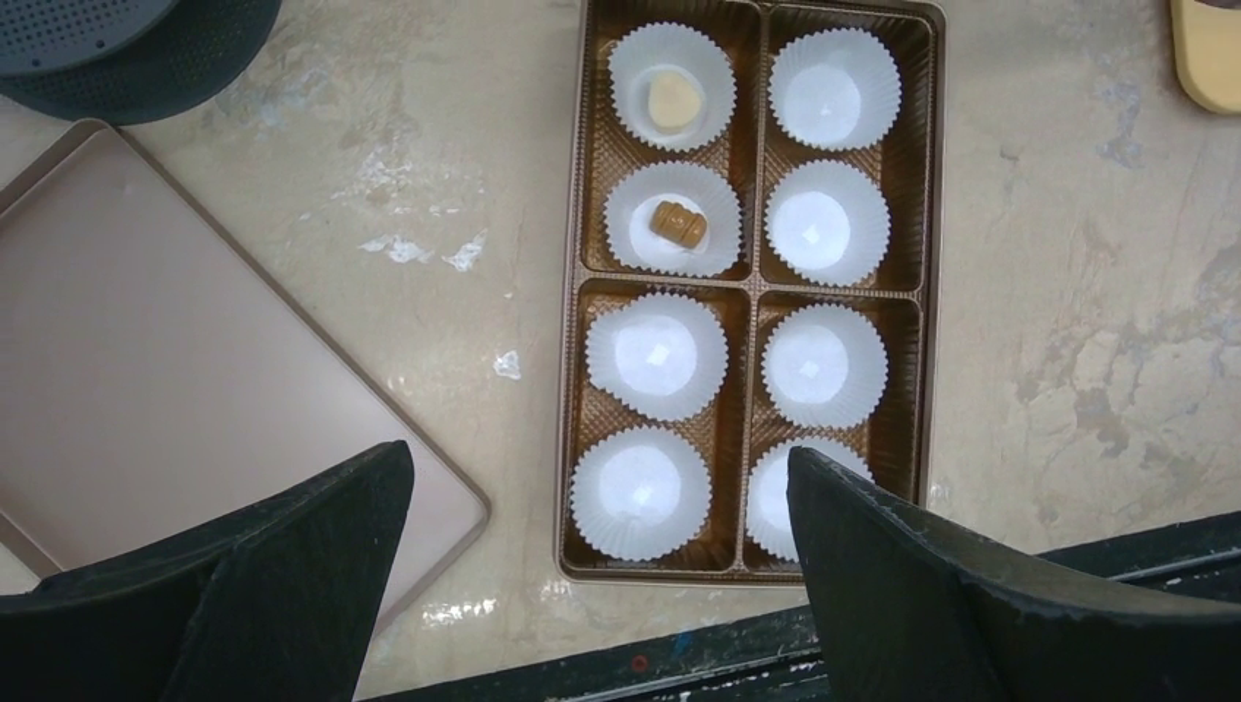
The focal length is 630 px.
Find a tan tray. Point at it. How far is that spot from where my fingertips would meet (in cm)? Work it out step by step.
Where the fingertips would meet: pixel (597, 458), depth ~ 14.8 cm
Tan tray: pixel (760, 291), depth ~ 33.8 cm
Forward = object depth - fingertip depth = 33.8 - 14.8 = 19.0 cm
Right of the fingertips ~ 7.8 cm
Down from the fingertips ~ -5.8 cm
Total distance = sqrt(forward**2 + right**2 + down**2) = sqrt(19.0**2 + 7.8**2 + (-5.8)**2) = 21.3 cm
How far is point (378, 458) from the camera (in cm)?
12.9
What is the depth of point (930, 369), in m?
0.343
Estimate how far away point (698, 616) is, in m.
0.388
